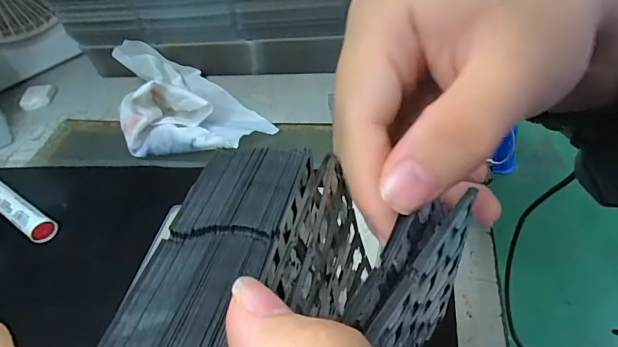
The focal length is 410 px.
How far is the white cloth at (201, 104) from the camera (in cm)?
35.7
